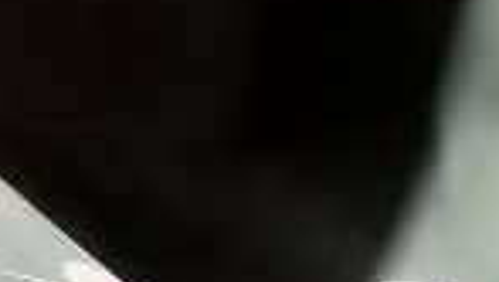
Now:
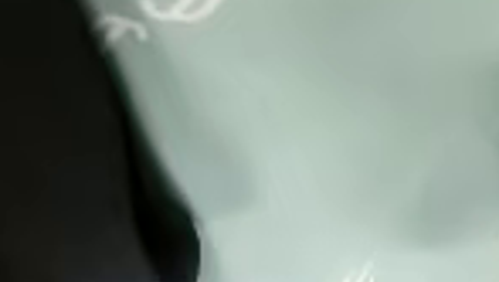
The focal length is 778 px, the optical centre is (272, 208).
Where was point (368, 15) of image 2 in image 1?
out of view
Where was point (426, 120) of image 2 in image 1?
out of view
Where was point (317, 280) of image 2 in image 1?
out of view
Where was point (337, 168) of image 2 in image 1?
out of view
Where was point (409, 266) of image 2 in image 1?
out of view
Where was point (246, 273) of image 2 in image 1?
out of view
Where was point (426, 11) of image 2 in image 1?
out of view
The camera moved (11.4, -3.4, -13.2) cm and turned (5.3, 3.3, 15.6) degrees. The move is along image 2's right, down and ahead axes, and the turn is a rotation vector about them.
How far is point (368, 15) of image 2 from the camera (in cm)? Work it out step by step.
In image 1: out of view, so can't triangulate
Depth by eye ≈ 18.2 cm
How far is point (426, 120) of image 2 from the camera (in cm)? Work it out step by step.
In image 1: out of view, so can't triangulate
Depth by eye ≈ 19.1 cm
